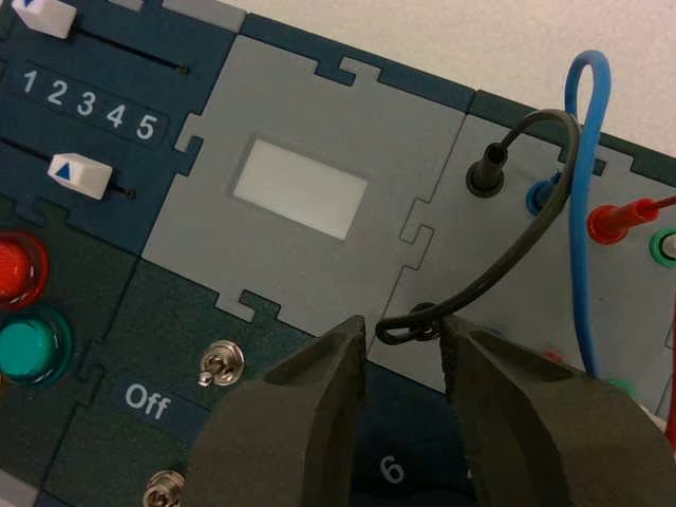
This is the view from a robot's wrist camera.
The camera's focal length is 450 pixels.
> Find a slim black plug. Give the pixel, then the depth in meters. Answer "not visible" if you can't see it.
<491, 160>, 0.14 m
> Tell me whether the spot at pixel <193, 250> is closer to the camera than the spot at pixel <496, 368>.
no
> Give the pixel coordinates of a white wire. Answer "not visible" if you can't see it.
not visible
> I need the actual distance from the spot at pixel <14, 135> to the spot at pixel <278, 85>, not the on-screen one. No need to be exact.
Roughly 0.12 m.
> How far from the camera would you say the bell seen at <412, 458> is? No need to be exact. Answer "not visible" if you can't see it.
not visible
